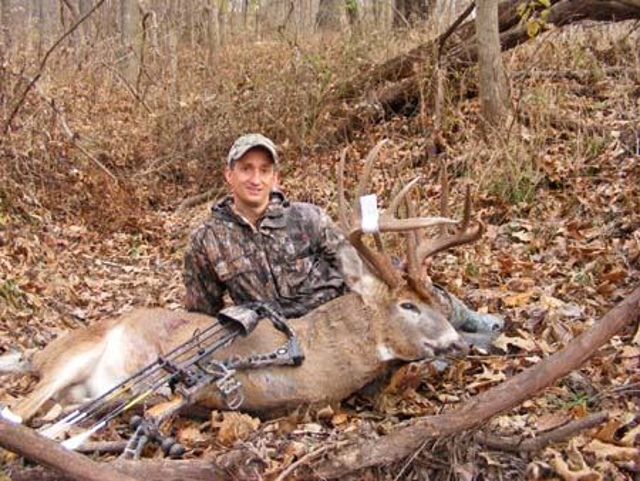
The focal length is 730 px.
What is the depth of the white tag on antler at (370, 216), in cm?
389.5
